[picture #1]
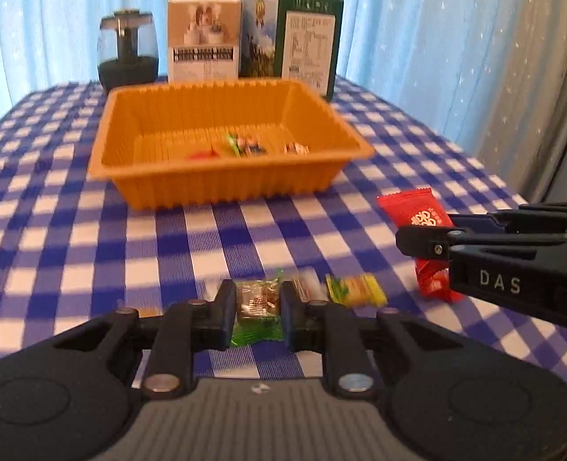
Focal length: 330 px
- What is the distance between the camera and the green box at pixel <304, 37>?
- 491 mm
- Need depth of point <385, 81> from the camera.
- 887 mm
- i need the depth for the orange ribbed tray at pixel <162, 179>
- 274 mm
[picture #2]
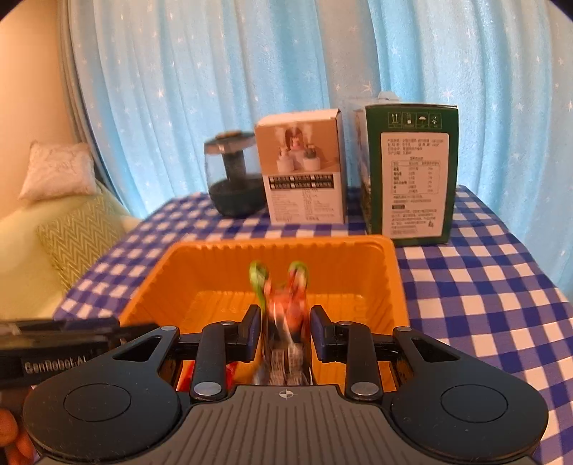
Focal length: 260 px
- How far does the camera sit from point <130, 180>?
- 1176 mm
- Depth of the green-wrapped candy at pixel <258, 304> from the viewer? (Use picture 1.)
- 133 mm
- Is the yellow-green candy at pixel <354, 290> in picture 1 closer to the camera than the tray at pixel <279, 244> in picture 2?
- yes
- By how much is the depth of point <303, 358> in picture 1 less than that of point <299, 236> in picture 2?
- 229 mm
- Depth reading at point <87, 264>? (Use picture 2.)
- 930 mm
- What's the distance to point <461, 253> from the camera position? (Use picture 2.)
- 332 mm
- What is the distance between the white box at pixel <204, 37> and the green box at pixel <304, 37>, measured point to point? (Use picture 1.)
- 179 mm
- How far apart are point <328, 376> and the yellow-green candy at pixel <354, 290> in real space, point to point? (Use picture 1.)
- 191 mm
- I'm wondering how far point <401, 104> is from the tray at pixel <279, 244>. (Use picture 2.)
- 224 mm
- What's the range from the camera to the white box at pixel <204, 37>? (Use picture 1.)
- 508 mm
